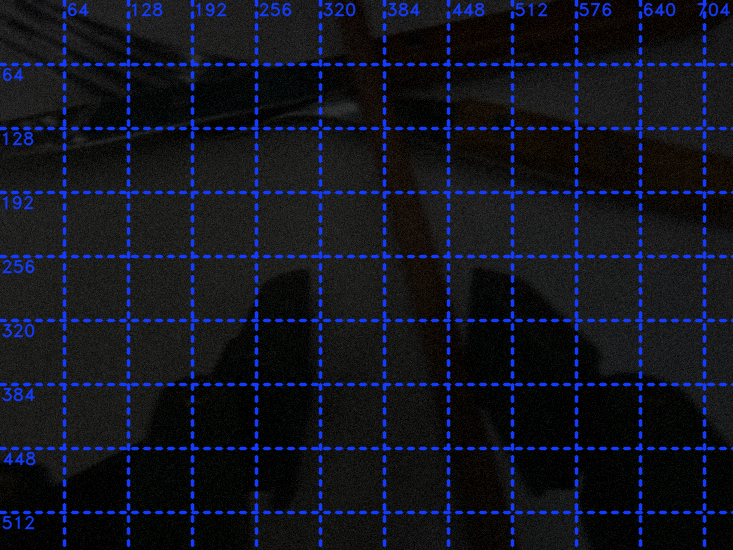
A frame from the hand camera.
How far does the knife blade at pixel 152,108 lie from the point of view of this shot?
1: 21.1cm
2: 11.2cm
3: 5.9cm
2: 11.2cm
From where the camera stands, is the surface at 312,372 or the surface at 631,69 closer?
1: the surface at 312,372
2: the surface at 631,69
1: the surface at 312,372
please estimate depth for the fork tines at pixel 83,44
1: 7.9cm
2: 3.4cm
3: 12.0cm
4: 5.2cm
3: 12.0cm
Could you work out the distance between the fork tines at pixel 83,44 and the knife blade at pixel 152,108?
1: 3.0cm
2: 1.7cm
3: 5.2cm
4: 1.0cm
1: 3.0cm
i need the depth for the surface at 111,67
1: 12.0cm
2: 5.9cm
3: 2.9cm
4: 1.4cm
1: 12.0cm
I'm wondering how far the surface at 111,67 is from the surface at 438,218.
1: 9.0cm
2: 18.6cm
1: 9.0cm
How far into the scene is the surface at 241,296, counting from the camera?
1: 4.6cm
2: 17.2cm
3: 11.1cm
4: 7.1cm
3: 11.1cm
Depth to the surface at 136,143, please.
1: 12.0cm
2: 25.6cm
1: 12.0cm
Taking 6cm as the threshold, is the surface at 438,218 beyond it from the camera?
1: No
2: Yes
2: Yes
